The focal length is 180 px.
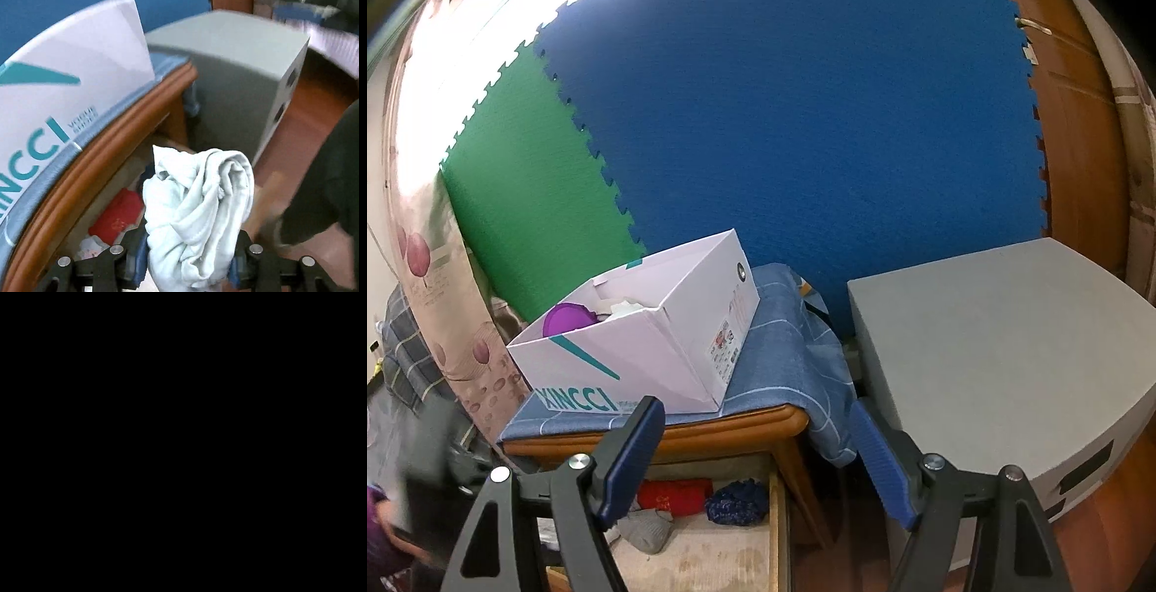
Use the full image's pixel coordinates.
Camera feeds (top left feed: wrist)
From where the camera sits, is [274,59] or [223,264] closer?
[223,264]

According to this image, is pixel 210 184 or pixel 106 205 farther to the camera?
pixel 106 205

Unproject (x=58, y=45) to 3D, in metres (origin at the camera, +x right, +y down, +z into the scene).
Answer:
(-0.107, -0.092, 0.116)

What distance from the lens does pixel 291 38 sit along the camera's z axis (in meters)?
0.375

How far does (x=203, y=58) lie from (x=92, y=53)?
0.853 ft

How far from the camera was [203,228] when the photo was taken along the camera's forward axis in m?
0.076

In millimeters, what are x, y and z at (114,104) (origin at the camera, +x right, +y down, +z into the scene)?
(-76, -51, 204)

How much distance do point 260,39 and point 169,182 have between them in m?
0.413

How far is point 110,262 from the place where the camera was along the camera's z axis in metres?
0.062

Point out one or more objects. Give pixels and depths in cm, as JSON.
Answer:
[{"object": "open drawer", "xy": [116, 191], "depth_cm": 32.4}]

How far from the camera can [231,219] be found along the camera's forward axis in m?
0.083

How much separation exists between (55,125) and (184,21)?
0.494 m

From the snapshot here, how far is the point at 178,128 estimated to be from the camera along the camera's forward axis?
376 millimetres

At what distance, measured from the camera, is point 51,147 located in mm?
162

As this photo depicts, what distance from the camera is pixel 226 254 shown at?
7.1cm

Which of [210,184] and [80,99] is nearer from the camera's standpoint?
[210,184]

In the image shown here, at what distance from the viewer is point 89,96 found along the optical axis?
0.572 feet

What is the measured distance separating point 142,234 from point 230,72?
337 millimetres
